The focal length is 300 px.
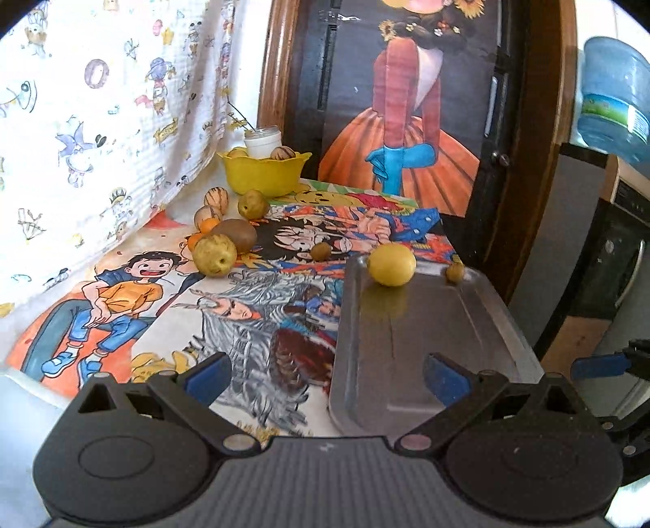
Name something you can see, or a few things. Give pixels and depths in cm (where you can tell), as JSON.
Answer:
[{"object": "large yellow fruit", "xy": [391, 265], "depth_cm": 35.1}, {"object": "yellow-green pear", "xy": [214, 256], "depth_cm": 31.8}, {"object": "kiwi", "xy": [236, 234]}, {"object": "metal tray", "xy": [427, 325], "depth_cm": 30.9}, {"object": "small brown fruit", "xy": [455, 271], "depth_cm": 39.1}, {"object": "yellow bowl", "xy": [264, 173], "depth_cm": 59.2}]

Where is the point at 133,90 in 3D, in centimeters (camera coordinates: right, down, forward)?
(-23.1, -22.6, 24.7)

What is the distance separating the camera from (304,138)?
945 millimetres

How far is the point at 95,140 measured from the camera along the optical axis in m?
0.217

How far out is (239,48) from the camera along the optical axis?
1.941 ft

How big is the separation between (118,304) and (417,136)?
101.4 cm

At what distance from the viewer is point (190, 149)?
1.545ft

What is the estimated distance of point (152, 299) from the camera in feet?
0.934

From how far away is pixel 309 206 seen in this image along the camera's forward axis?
0.589 meters

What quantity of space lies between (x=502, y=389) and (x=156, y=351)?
0.222 m

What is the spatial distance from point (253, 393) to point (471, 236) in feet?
3.871

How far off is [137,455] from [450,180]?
117.4cm

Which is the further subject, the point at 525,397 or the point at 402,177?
the point at 402,177

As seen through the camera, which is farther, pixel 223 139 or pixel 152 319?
pixel 223 139

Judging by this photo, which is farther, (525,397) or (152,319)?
(152,319)

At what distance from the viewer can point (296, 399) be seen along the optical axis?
0.195 meters

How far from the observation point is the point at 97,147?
22.3cm

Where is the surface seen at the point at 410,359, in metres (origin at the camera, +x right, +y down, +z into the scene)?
(0.076, 0.072, 0.262)
